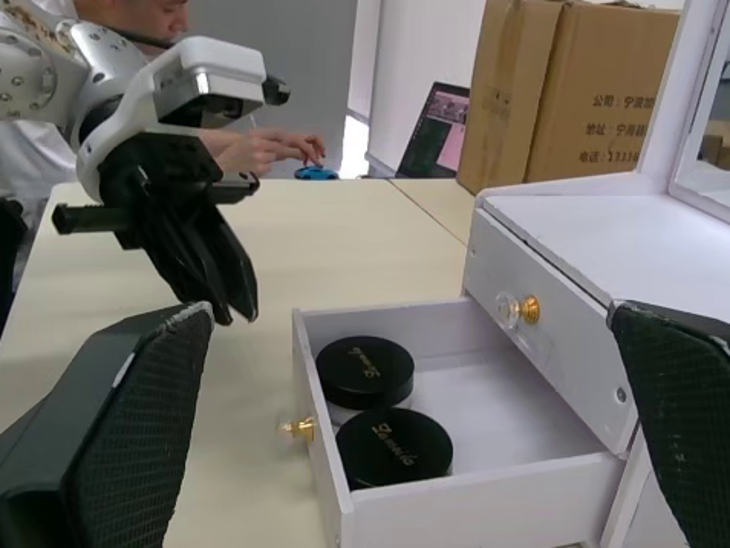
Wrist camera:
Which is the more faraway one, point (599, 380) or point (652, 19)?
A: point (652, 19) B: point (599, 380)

A: point (652, 19)

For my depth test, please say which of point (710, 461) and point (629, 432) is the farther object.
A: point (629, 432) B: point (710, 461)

A: point (629, 432)

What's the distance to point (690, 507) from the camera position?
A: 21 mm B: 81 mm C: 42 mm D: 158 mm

B: 81 mm

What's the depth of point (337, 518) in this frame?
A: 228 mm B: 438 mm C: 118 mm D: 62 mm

A: 228 mm

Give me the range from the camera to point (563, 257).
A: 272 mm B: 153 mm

A: 272 mm

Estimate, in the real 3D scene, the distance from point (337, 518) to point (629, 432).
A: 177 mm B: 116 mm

B: 116 mm

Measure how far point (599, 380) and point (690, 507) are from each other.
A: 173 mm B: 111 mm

A: 173 mm

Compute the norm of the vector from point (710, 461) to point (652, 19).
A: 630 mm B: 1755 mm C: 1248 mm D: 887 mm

A: 630 mm

